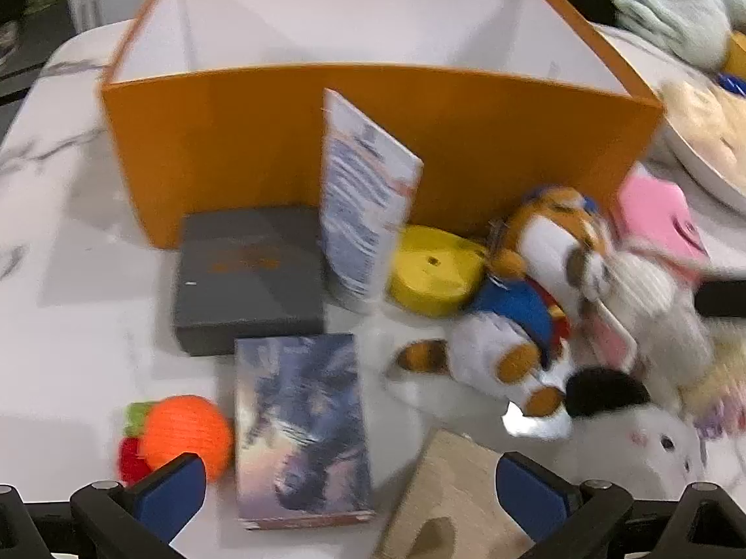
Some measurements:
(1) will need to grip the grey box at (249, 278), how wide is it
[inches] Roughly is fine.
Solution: approximately 3 inches
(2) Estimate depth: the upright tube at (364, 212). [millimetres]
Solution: approximately 199 millimetres
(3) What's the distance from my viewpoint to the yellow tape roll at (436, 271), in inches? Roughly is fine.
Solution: approximately 10 inches
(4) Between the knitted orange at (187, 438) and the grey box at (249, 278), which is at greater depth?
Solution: the grey box
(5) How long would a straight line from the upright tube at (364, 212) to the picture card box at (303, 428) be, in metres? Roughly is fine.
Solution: approximately 0.09 metres
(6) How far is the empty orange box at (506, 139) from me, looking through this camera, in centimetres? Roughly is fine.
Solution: approximately 22 centimetres
